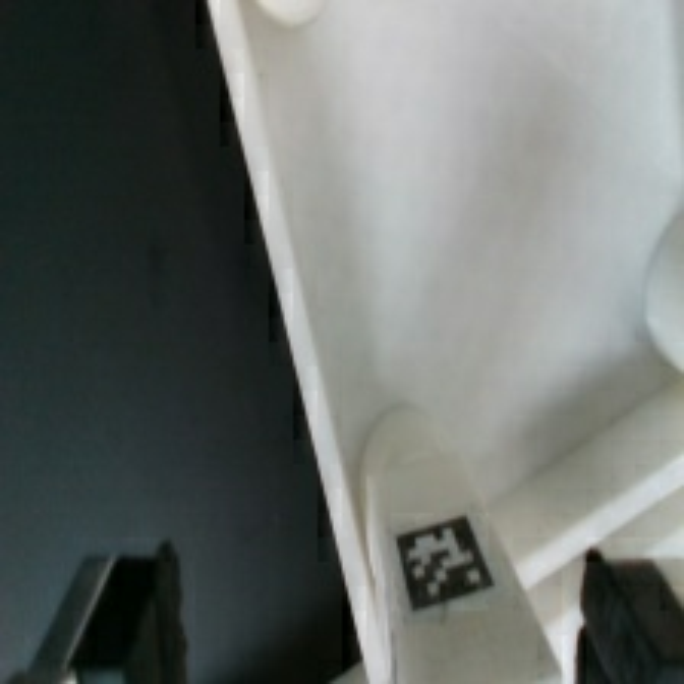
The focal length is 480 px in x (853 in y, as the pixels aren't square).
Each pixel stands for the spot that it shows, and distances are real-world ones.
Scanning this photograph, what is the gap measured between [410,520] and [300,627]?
7.4 cm

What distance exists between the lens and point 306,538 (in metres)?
0.185

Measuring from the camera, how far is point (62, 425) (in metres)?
0.169

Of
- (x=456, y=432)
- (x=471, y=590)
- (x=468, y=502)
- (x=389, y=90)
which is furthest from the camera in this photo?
(x=456, y=432)

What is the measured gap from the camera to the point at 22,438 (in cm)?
16.8

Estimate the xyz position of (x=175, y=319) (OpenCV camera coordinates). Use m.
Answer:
(-0.059, -0.003, 0.167)

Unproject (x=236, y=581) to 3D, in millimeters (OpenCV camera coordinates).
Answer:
(-42, 53, 184)

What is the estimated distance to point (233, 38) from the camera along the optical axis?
0.128 meters

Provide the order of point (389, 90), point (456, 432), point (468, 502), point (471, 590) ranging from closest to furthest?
point (471, 590) < point (468, 502) < point (389, 90) < point (456, 432)

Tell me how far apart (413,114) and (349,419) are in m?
0.065

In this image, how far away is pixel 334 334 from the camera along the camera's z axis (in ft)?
0.562

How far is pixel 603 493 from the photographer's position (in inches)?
6.58

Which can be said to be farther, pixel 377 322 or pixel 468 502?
pixel 377 322

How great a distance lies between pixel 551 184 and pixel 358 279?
0.071 metres

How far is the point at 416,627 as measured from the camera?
10.9 centimetres

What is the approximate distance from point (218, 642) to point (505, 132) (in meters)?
0.150

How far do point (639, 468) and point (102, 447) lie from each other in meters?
0.188

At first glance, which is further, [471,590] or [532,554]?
[532,554]

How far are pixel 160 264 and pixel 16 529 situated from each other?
76mm

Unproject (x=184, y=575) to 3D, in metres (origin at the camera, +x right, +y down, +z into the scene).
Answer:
(-0.061, 0.050, 0.181)

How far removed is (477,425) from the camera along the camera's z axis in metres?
0.183

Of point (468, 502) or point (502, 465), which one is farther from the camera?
point (502, 465)

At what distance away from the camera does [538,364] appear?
0.181 meters
